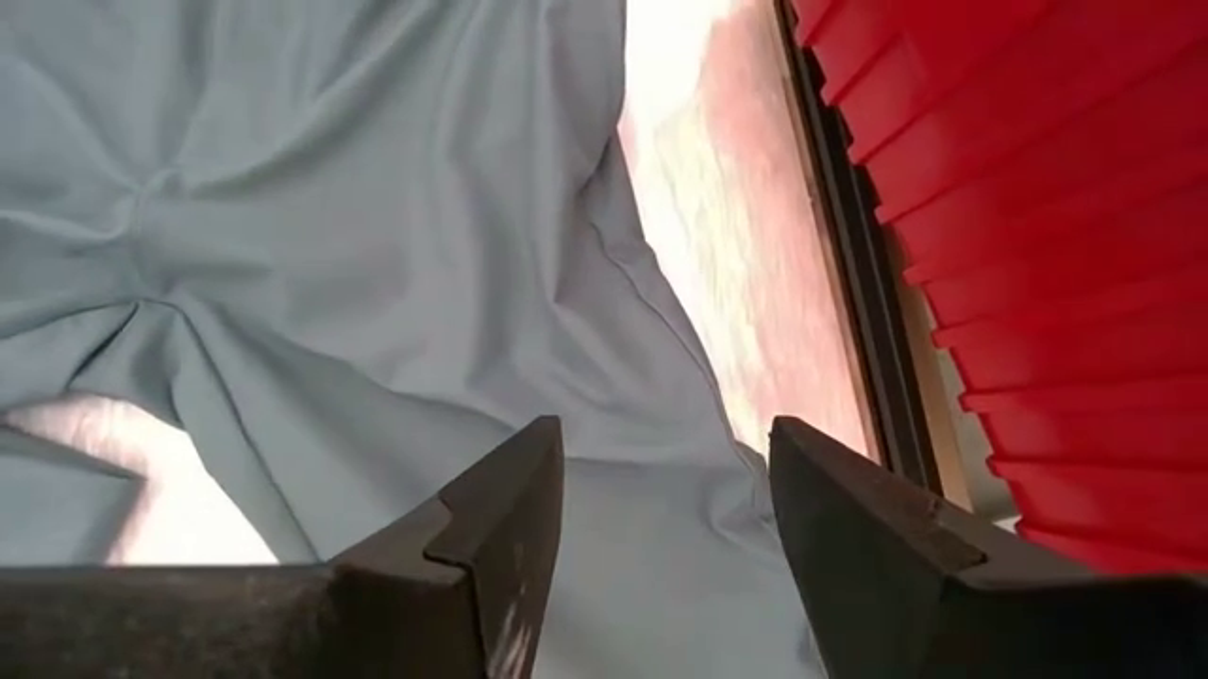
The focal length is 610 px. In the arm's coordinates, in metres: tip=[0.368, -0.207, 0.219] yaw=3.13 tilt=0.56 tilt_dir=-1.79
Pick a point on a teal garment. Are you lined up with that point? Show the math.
Teal garment: pixel (329, 264)
Where the gripper would land: (576, 454)
Gap right in the image ≈ -0.129 m
Gap up in the image ≈ 0.097 m
Image right, in the arm's axes = (cos(yaw), sin(yaw)) = (cos(3.13), sin(3.13)) = (-1.000, 0.012)
Image up, in the arm's axes = (-sin(yaw), cos(yaw)) = (-0.012, -1.000)
Move = gap right × image right + gap up × image up = -0.129 × (-1.000, 0.012) + 0.097 × (-0.012, -1.000) = (0.128, -0.099) m
Target = tip + move = (0.368, -0.207) + (0.128, -0.099) = (0.496, -0.306) m
Length of the move = √(0.128² + (-0.099)²) = 0.162 m
Lined up (within 0.02 m)? 0.162 ≥ 0.02, so no
